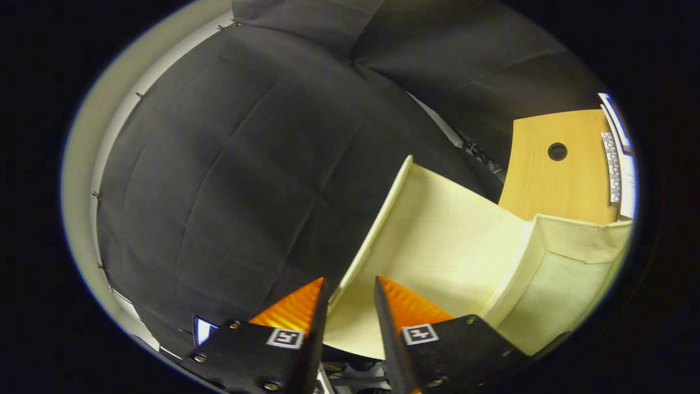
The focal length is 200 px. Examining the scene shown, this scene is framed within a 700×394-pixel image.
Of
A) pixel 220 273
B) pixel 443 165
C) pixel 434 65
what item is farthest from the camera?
pixel 443 165

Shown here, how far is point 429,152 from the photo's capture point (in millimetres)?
682

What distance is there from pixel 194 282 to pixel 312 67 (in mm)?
1030

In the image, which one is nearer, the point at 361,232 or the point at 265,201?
the point at 265,201

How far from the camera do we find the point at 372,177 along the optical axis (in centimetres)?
64.2

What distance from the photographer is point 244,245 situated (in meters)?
0.555

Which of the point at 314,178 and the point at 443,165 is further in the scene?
the point at 443,165

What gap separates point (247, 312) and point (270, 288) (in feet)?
0.615

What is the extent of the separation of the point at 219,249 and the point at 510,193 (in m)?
0.868

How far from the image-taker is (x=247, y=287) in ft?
1.844

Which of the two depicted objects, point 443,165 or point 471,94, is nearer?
point 471,94

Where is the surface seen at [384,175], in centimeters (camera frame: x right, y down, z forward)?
(11.7, -8.3, 65.1)

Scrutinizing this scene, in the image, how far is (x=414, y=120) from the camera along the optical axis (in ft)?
2.162

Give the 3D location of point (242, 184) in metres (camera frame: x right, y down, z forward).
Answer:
(-0.335, -0.047, 0.550)

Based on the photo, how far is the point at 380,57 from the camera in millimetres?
533

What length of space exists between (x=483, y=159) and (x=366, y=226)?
33.11 inches

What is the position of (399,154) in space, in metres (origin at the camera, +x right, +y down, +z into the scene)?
(0.171, -0.170, 0.656)

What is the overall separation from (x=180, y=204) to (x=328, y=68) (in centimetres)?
76.6

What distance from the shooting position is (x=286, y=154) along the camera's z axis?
0.581m

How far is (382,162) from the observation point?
64.5 centimetres

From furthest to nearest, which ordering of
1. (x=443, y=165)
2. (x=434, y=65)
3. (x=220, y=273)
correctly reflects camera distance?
(x=443, y=165), (x=220, y=273), (x=434, y=65)

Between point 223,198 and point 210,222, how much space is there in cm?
10.7

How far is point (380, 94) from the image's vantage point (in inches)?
24.45
